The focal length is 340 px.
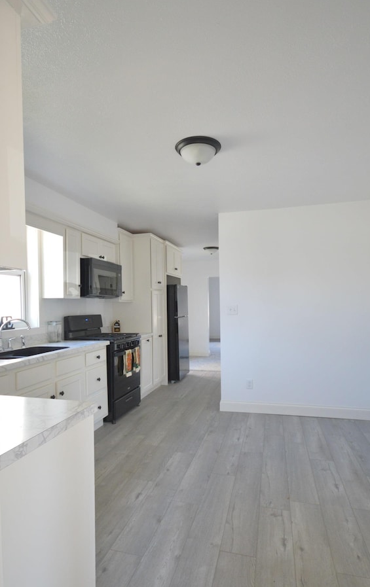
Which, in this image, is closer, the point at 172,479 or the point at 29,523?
the point at 29,523

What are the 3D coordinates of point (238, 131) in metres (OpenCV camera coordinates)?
(0.33, -1.00, 2.14)

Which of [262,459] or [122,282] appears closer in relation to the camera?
[262,459]

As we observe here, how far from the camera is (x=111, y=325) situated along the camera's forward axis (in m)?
4.77

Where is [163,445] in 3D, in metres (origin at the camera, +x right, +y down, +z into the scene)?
(-0.20, 1.39, 3.06)

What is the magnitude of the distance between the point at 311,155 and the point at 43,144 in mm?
1866

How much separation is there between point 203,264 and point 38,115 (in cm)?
672

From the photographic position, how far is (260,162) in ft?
8.59

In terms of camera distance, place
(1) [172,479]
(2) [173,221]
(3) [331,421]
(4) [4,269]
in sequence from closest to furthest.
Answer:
(4) [4,269]
(1) [172,479]
(3) [331,421]
(2) [173,221]

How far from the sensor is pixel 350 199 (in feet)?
12.1

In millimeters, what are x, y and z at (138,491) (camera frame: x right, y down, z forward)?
(-320, 1365, 2291)

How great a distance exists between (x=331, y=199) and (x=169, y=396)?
3158mm

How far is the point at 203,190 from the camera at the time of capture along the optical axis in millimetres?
3207

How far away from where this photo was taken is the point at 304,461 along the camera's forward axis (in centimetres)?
273

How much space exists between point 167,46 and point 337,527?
8.48 ft

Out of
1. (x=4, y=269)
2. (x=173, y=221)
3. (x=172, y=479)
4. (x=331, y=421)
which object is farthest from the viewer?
(x=173, y=221)

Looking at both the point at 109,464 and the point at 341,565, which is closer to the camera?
the point at 341,565

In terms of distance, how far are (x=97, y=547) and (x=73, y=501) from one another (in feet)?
2.78

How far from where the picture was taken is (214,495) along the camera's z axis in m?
2.25

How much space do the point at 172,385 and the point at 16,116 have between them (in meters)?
4.74

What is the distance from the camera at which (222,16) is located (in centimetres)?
129

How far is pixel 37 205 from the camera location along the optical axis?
288 centimetres

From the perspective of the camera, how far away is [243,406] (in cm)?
401
